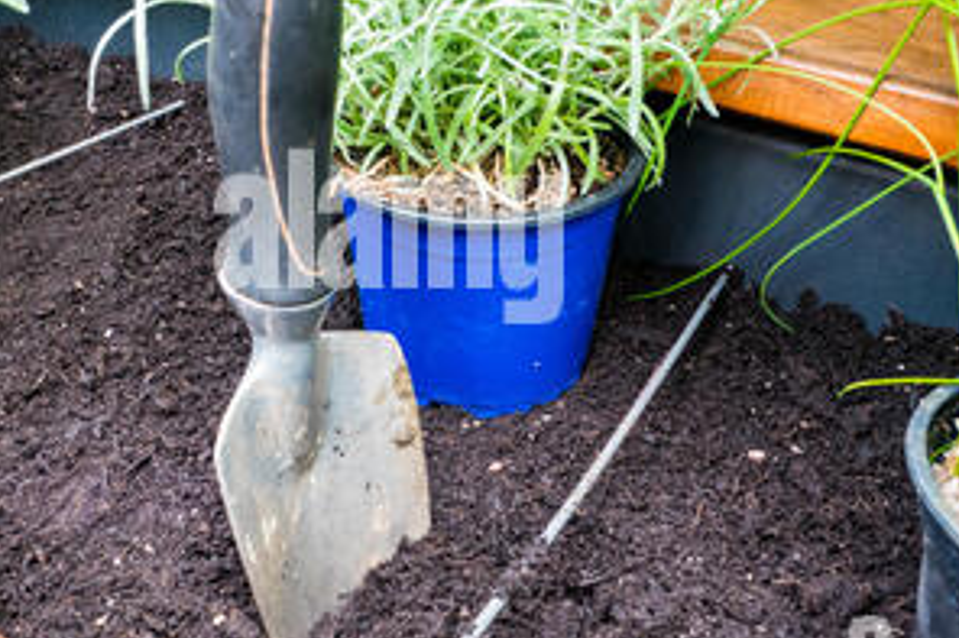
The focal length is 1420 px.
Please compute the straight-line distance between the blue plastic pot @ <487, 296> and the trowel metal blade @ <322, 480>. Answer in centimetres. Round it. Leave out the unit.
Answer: 12
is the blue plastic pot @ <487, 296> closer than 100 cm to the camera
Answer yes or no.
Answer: yes
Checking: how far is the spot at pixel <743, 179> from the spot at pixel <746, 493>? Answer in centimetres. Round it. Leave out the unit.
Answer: 17
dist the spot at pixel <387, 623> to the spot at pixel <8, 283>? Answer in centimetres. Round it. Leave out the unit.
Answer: 29
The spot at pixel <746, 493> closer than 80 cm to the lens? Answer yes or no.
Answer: yes
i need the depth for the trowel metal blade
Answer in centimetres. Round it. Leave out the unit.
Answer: 53
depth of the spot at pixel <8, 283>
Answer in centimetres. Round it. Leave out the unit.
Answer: 69
